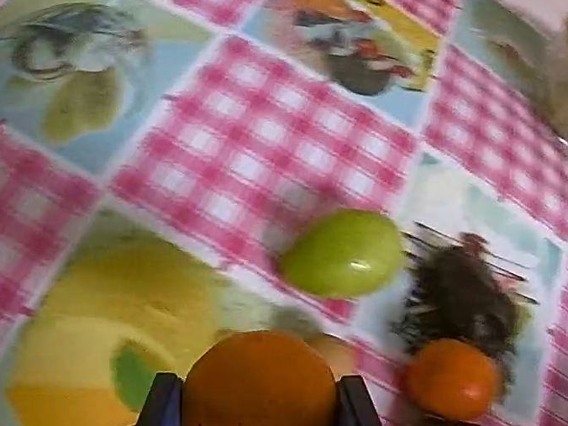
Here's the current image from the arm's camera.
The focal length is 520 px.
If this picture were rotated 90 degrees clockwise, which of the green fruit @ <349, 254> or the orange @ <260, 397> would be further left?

The orange.

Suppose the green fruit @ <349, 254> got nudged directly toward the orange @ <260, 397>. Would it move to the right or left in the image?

Left.

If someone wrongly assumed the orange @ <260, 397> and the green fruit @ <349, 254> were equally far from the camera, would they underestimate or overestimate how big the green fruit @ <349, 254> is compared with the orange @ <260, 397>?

Underestimate.

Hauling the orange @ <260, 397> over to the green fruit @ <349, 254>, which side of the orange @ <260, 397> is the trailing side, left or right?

Left.

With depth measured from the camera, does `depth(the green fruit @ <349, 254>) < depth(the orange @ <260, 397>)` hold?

No.

